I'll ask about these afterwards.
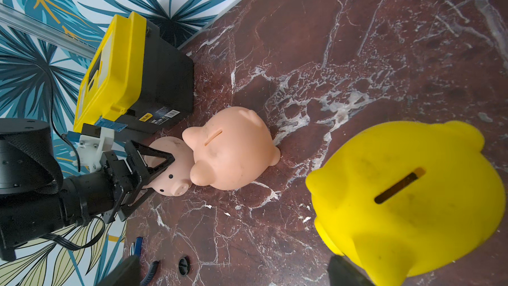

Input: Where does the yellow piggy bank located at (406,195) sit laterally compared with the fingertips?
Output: 10 cm right.
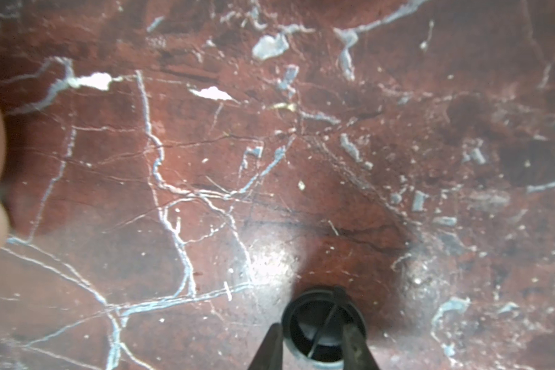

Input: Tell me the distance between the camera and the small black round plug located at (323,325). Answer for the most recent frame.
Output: 10 cm.
